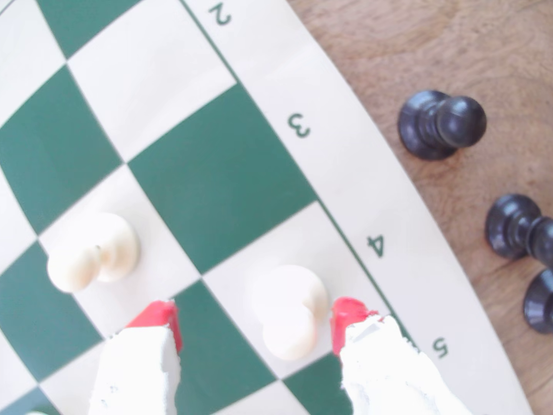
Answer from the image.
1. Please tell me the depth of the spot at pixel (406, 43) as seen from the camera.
11.4 centimetres.
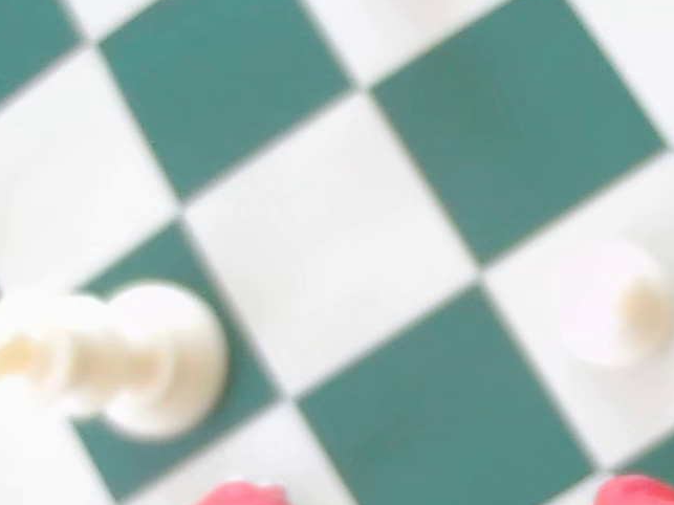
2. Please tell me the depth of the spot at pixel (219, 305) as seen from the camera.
21.6 centimetres.
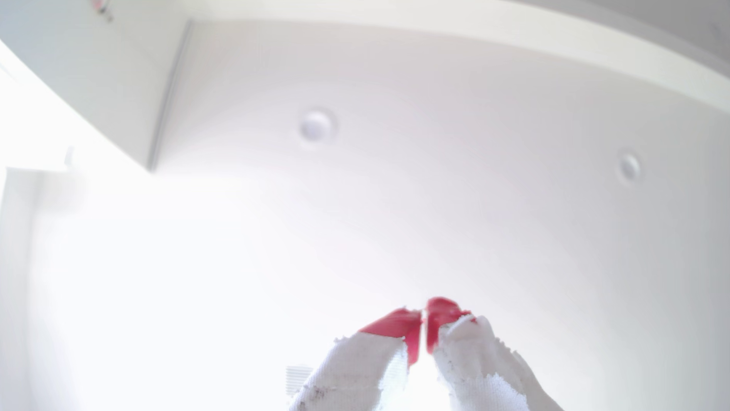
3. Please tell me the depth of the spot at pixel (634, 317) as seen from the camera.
89.9 centimetres.
